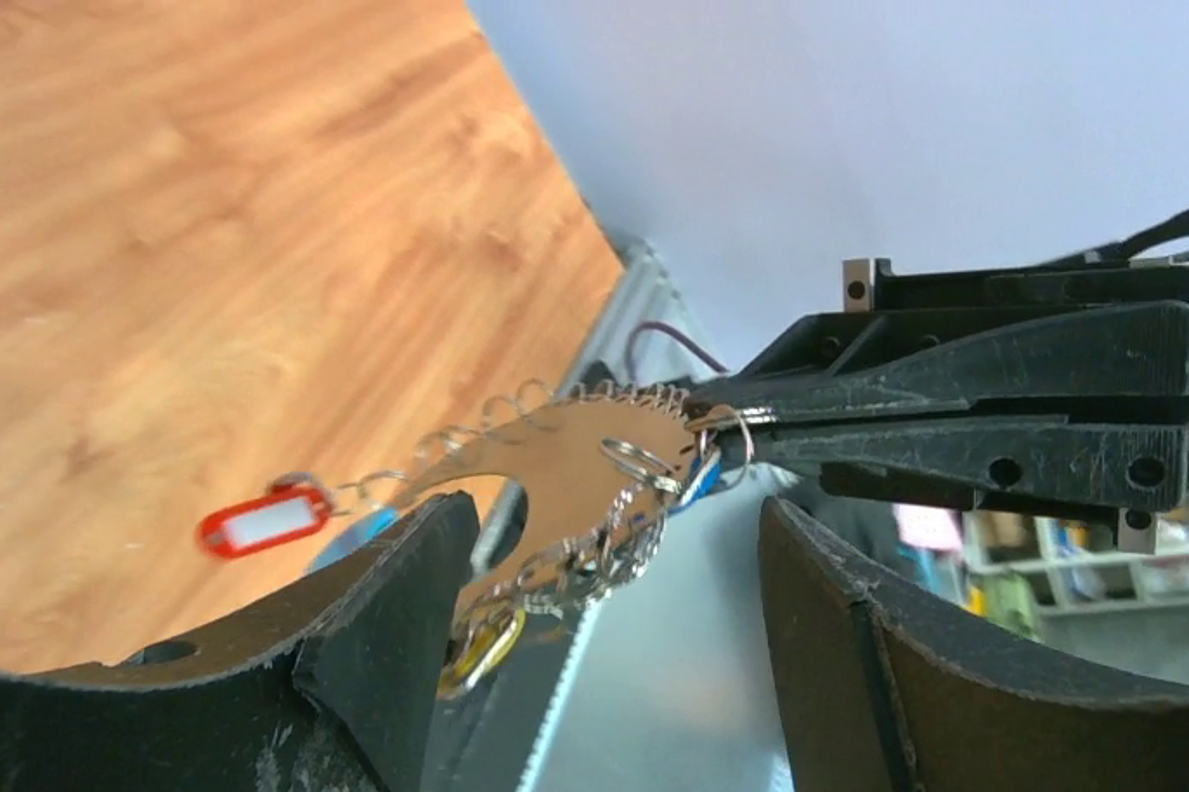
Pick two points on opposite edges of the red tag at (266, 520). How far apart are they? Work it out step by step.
True span ~ 6.6 cm
Edge pixels: (202, 542), (328, 500)
Span in the image = sqrt((328 - 202)**2 + (542 - 500)**2) = 133 px
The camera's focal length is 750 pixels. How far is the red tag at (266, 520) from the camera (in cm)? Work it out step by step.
Distance from the camera = focal length * true span / span in the image = 750 * 6.6 / 133 = 37.2 cm
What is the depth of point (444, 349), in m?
0.532
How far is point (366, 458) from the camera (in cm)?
45.3
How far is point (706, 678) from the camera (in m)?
0.722
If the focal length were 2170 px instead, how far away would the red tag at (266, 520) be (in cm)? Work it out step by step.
Distance from the camera = focal length * true span / span in the image = 2170 * 6.6 / 133 = 107.7 cm
